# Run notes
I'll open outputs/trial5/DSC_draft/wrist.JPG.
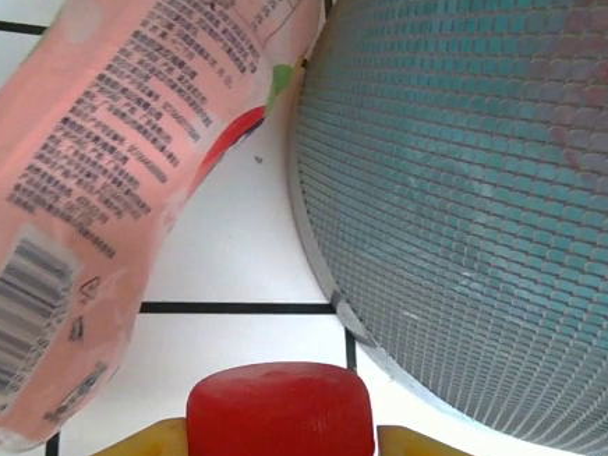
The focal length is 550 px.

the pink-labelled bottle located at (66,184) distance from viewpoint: 123 millimeters
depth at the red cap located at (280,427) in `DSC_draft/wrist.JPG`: 72 millimeters
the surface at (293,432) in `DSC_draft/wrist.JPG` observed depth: 72 millimeters
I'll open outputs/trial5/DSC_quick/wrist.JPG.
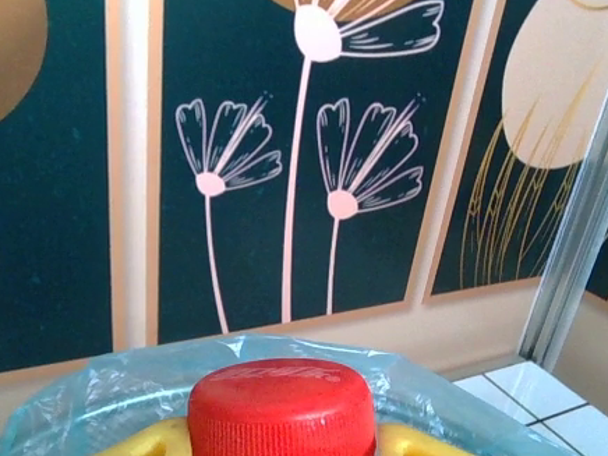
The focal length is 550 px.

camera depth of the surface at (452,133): 613 millimeters
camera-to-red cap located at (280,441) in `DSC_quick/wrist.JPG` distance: 77 millimeters
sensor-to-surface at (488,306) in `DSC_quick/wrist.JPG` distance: 775 millimeters
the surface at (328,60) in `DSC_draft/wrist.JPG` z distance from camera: 176 millimeters
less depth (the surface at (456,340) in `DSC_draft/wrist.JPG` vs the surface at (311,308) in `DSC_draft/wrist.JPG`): the surface at (456,340) in `DSC_draft/wrist.JPG`
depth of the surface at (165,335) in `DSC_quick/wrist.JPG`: 532 millimeters
